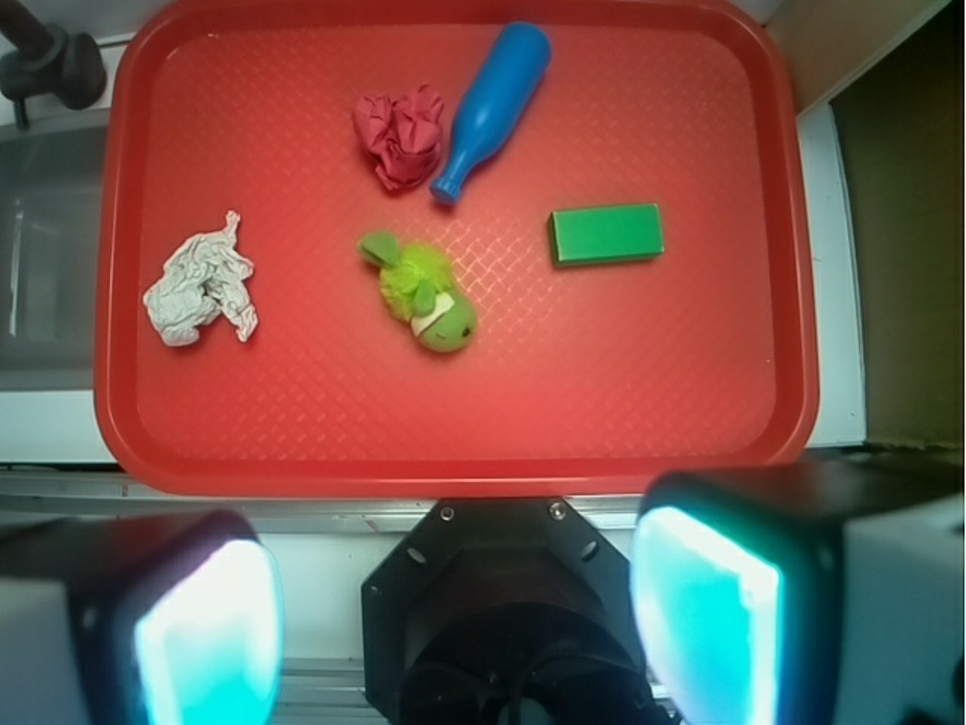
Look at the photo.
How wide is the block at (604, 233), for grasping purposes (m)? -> 0.032 metres
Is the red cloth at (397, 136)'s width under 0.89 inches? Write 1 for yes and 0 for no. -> 0
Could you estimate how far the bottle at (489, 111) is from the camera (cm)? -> 26.8 centimetres
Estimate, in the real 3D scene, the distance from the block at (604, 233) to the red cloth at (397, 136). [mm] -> 125 millimetres
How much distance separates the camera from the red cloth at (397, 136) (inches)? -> 10.3 inches
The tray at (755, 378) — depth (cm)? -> 29.0 centimetres
